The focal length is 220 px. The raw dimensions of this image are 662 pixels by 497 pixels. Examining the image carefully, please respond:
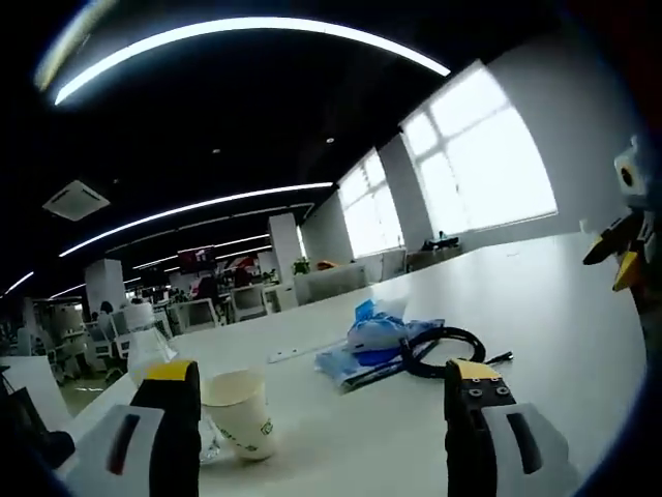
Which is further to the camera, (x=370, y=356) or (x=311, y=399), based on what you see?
(x=370, y=356)

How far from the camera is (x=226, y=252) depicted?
5328 millimetres

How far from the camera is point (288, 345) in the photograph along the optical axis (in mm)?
510

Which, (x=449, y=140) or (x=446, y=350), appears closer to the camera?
(x=446, y=350)

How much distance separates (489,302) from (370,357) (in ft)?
1.090

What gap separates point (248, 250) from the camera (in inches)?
217.26

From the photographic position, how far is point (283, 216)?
5.602m

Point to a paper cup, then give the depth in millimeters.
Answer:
(238, 414), 135 millimeters

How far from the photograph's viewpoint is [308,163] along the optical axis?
4269 mm

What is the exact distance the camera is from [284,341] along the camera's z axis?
1.796 feet

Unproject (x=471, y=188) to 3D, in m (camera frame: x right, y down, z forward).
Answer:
(1.688, -0.867, 2.096)

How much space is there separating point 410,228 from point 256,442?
11.354 ft

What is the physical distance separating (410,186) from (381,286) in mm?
2504

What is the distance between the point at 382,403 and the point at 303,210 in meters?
6.194

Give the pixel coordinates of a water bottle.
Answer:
(143,347)

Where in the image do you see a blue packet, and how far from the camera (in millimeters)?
(378, 337), 337 millimeters

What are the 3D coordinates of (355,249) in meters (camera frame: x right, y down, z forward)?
(0.599, -0.295, 5.015)

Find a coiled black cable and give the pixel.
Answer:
[445,350]

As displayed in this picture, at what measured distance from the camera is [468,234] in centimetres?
227.2

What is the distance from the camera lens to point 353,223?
16.103 ft

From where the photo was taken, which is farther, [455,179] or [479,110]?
[455,179]
